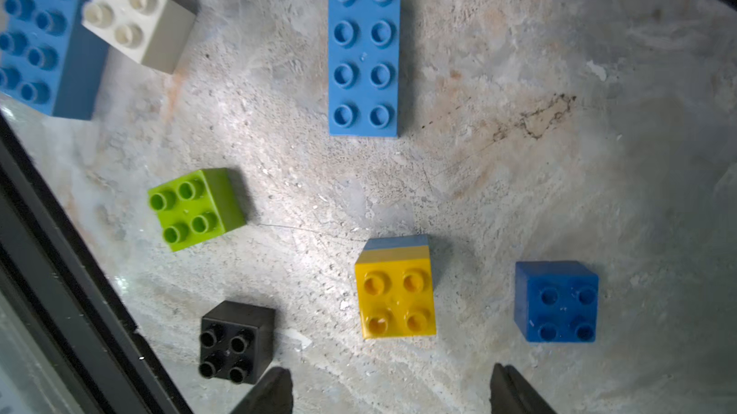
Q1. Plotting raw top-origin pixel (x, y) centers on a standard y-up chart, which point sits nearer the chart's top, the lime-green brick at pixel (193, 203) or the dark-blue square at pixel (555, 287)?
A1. the dark-blue square

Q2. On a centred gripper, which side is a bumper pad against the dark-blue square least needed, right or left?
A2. left

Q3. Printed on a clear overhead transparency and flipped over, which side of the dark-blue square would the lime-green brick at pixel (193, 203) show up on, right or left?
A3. right

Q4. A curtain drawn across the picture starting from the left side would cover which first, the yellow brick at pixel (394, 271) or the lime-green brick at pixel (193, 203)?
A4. the lime-green brick

